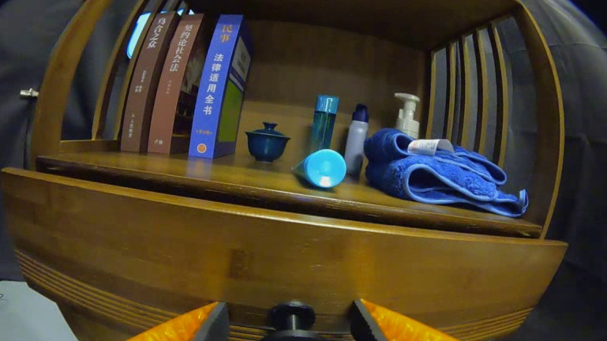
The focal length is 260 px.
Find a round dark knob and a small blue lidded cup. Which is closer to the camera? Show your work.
Round dark knob: pixel (292, 339), depth: about 11.2 cm
Small blue lidded cup: pixel (267, 143), depth: about 39.5 cm
Comparison: 11.2 < 39.5
Closer: round dark knob
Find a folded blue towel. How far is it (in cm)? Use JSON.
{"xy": [444, 177], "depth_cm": 20.9}
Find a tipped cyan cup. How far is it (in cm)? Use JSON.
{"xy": [324, 169], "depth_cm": 19.2}
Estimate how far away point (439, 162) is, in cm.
22.0
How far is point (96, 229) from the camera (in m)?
0.128
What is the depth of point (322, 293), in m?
0.140
